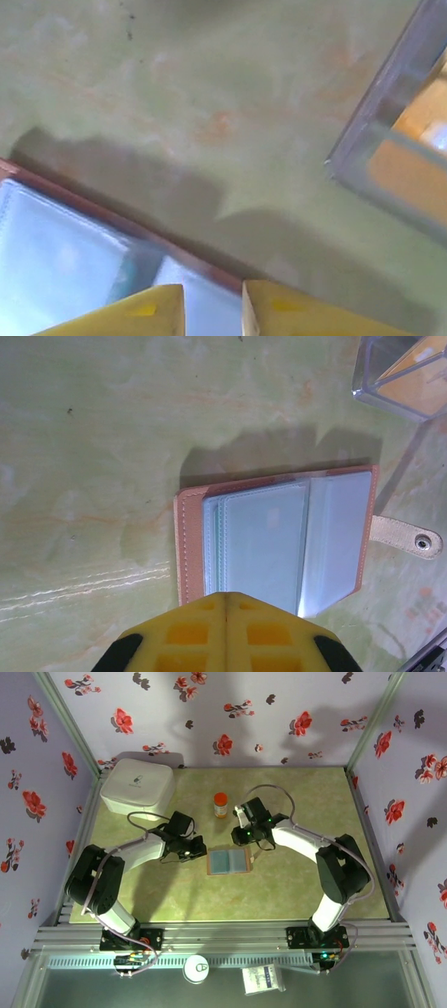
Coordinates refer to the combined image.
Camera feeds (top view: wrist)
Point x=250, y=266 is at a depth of 168 mm.
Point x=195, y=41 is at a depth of 171 mm.
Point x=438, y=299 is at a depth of 154 mm.
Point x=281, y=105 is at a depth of 164 mm.
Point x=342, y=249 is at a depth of 161 mm.
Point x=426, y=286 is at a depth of 155 mm.
